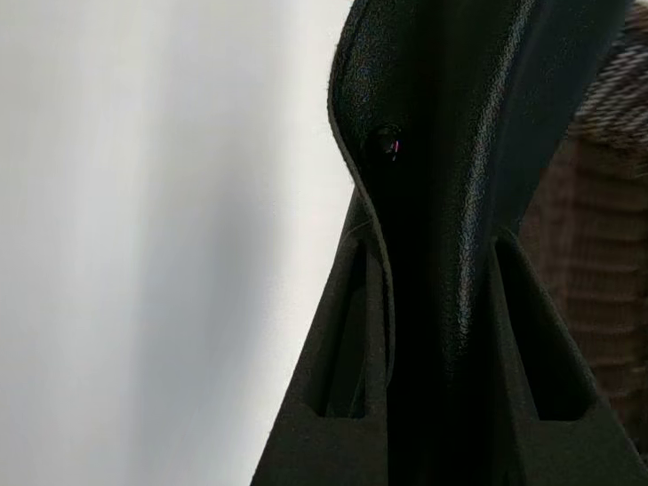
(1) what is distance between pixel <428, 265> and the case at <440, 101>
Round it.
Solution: 1 in
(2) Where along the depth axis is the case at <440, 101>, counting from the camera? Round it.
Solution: 4 in
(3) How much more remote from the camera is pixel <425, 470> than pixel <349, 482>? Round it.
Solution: 1 in
